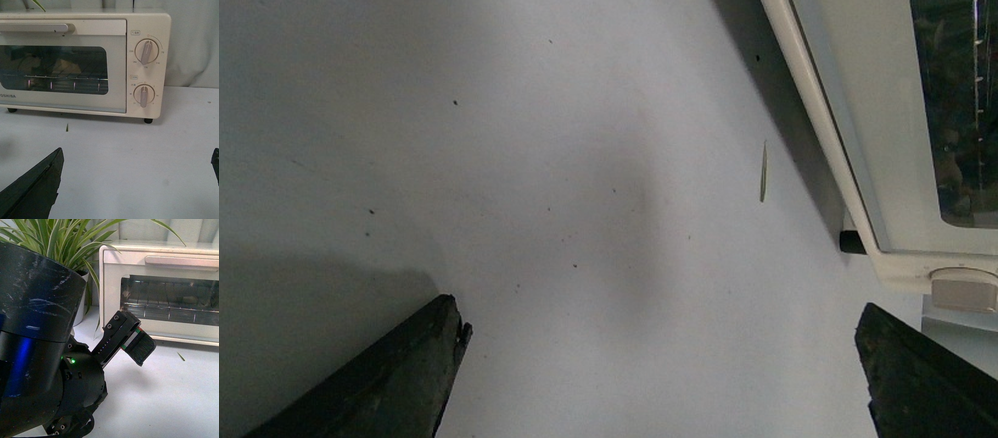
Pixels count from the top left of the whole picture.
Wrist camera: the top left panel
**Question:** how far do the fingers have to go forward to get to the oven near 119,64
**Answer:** 222 mm

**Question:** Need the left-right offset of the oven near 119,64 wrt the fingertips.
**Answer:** left: 9 mm

